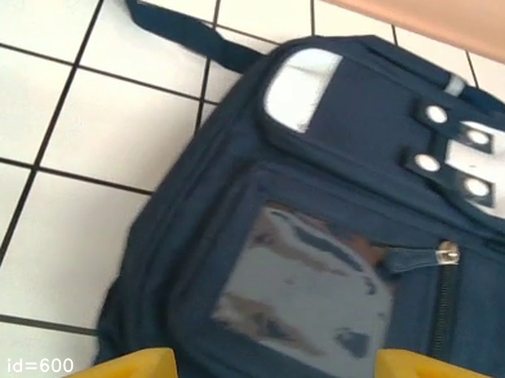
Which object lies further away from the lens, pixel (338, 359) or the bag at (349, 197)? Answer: the bag at (349, 197)
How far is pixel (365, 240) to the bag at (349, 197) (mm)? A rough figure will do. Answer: 27 millimeters
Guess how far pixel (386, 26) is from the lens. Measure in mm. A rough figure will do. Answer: 566 millimeters
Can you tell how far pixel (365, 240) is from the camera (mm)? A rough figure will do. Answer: 270 millimeters
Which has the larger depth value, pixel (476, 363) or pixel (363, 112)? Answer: pixel (363, 112)
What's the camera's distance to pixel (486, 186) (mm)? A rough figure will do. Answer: 309 millimeters
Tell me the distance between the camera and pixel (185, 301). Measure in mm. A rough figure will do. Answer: 227 millimeters
